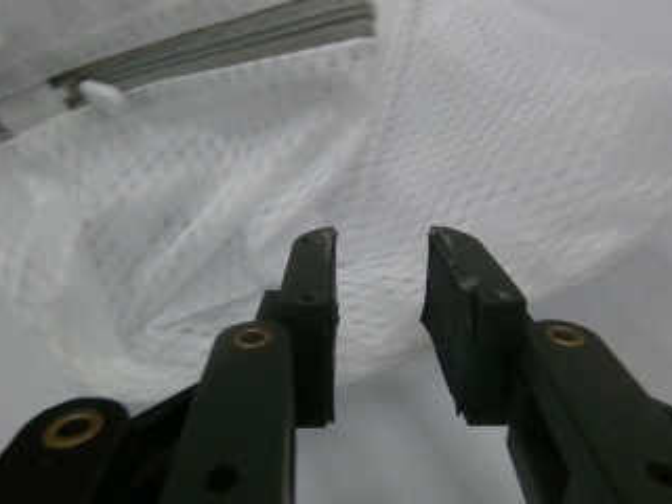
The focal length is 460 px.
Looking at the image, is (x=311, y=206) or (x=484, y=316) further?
(x=311, y=206)

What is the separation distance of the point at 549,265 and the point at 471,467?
0.212 ft

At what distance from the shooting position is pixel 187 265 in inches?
6.84

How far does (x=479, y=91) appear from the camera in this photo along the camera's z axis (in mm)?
183

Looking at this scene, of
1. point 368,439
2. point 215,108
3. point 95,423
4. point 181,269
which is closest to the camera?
point 95,423

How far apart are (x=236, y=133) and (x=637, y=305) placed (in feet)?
0.545

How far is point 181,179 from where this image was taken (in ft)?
0.636

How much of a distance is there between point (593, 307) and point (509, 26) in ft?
0.414

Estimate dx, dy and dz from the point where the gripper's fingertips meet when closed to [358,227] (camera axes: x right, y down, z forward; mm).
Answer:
(-6, -15, 58)

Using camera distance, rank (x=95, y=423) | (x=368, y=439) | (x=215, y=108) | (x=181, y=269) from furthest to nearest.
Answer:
(x=215, y=108) → (x=181, y=269) → (x=368, y=439) → (x=95, y=423)

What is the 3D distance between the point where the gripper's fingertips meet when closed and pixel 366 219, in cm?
6.1

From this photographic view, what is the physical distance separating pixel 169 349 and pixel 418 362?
8.8cm

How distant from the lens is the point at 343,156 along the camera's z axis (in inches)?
7.10

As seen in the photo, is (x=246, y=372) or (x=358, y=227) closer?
(x=246, y=372)

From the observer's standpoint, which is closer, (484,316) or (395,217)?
(484,316)

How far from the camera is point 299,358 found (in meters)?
0.077

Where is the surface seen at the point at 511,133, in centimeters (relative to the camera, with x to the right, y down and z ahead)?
(6.6, -4.5, 16.8)

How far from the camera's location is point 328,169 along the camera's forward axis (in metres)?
0.178

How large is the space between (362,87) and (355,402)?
126 mm

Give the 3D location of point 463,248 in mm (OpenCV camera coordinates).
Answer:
(25, -1, 88)

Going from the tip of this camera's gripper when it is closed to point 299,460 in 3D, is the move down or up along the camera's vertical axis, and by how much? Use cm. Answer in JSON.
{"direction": "down", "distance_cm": 6.1}

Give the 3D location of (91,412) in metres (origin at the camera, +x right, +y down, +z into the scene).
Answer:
(-0.032, 0.021, 0.062)

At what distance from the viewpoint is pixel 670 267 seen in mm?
146

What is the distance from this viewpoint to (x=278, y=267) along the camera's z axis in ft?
0.551

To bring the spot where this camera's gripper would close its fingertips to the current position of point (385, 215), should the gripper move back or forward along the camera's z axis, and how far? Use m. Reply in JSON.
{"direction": "forward", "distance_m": 0.057}

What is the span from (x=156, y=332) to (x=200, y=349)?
0.020 m

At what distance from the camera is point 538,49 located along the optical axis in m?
0.183
